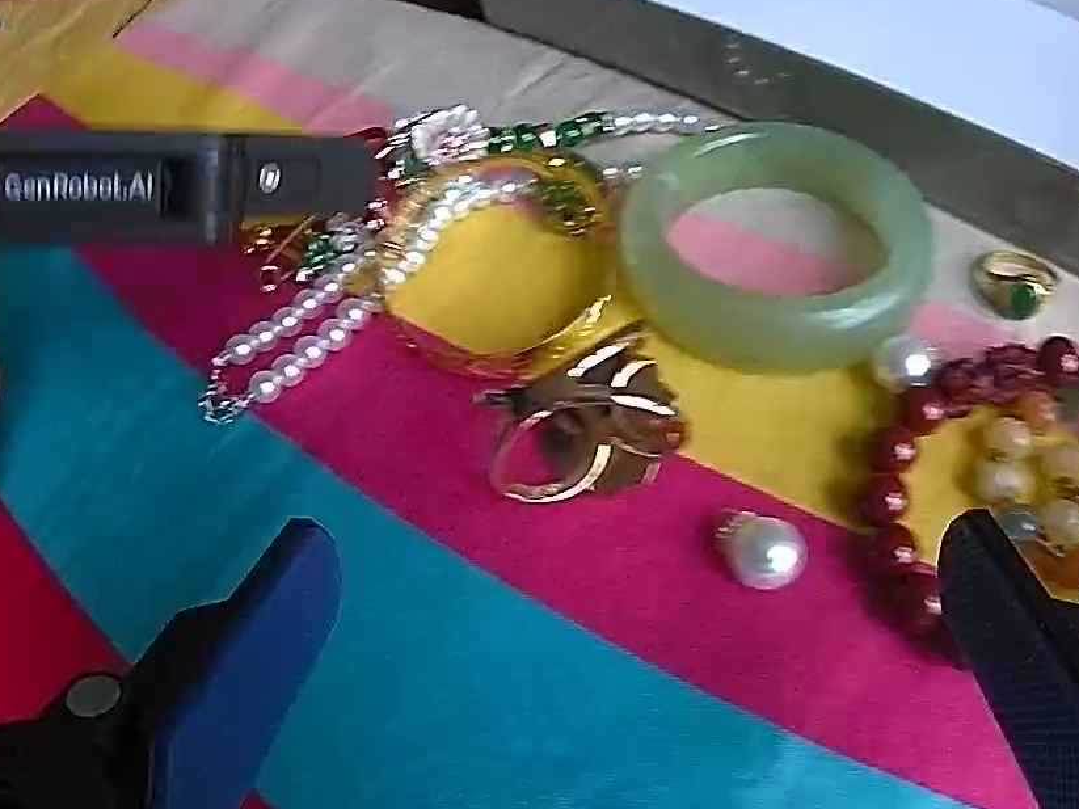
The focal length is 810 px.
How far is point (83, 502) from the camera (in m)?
0.165
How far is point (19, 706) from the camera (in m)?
0.127
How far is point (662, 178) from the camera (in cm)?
20.7
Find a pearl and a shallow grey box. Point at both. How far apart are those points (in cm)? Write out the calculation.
Pearl: at (765, 548), depth ≈ 14.5 cm
Shallow grey box: at (1063, 98), depth ≈ 26.2 cm
Gap across the image ≈ 18.0 cm
Depth gap = 26.2 - 14.5 = 11.7 cm
Total distance = sqrt(gap across the image^2 + depth gap^2) = sqrt(18.0^2 + 11.7^2) = 21.5 cm
